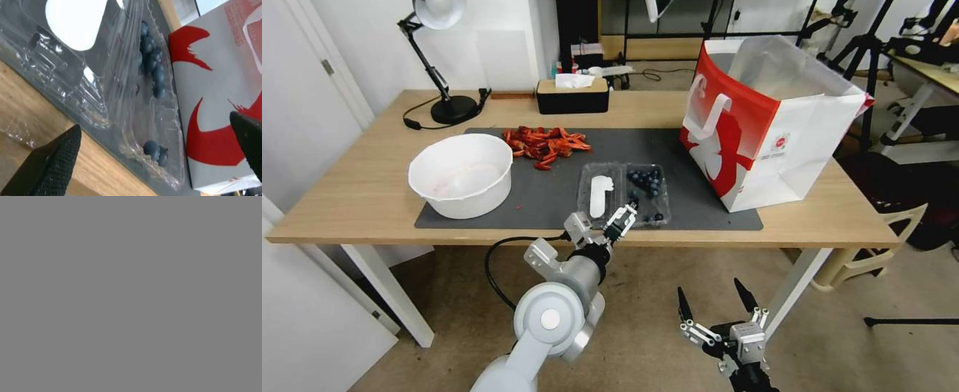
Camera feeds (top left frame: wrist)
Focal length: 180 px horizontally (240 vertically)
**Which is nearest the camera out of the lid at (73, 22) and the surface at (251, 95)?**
The lid at (73, 22)

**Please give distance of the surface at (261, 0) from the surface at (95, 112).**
0.379 m

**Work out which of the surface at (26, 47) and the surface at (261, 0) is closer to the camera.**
The surface at (26, 47)

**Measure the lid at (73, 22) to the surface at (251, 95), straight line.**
0.303 m

